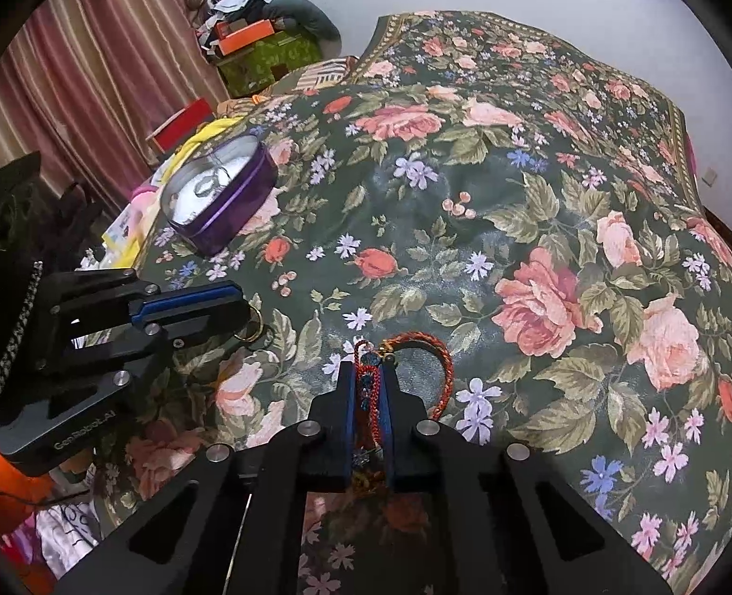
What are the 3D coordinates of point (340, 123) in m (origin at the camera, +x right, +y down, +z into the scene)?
(-0.020, -0.139, 0.202)

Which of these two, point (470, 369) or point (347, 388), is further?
point (470, 369)

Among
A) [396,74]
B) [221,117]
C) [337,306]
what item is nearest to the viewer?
[337,306]

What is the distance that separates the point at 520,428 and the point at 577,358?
0.127 ft

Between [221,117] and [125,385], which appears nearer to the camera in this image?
[125,385]

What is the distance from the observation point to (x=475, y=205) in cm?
14.5

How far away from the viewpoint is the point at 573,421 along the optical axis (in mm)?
82

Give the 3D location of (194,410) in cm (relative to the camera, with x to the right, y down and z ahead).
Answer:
(-9.2, 6.0, 12.8)

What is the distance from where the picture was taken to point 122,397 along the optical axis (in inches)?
2.76

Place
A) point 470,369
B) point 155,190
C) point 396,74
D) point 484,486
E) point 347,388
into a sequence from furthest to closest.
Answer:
point 155,190 → point 396,74 → point 470,369 → point 347,388 → point 484,486

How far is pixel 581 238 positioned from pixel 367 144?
0.145m

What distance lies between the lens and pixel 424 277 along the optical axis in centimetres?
14.7

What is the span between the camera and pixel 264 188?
0.197 meters

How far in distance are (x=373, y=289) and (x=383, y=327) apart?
22mm

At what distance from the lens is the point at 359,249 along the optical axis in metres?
0.163

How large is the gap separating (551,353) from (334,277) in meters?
0.115

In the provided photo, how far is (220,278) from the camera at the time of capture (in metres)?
0.174

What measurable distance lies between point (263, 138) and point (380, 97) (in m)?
0.123

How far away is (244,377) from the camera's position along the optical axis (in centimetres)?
13.6

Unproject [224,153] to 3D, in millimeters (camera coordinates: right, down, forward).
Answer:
(-120, -124, 207)

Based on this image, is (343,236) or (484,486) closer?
(484,486)

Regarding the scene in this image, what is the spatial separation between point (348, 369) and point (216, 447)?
0.059 m

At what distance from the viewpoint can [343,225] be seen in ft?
0.559
